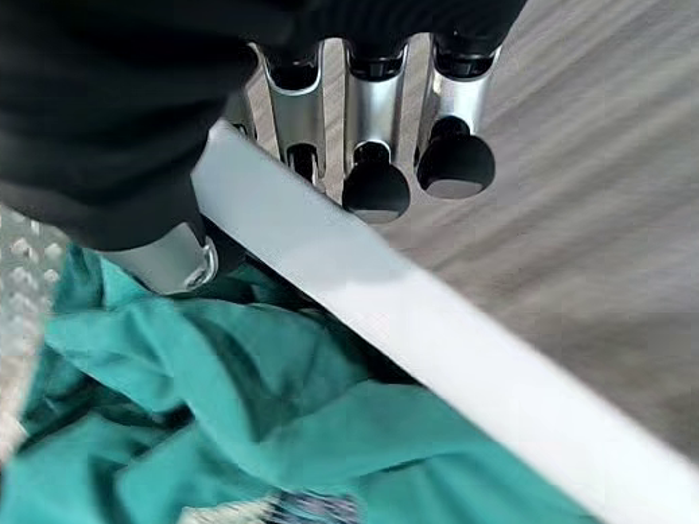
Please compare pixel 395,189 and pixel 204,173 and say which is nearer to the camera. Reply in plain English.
Comparing pixel 395,189 and pixel 204,173, the smaller distance from the camera belongs to pixel 204,173.
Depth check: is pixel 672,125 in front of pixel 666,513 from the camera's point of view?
No.
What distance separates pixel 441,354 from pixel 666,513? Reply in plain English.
distance from pixel 441,354 to pixel 666,513 is roughly 0.072 m
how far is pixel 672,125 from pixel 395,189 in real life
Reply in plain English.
Measured in 3D, the distance from pixel 395,189 to pixel 672,125 is 0.522 m.
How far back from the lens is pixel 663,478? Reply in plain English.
Looking through the camera, pixel 663,478 is about 0.118 m away.
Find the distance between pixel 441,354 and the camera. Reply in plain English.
The estimated depth of pixel 441,354 from the camera is 0.122 m.
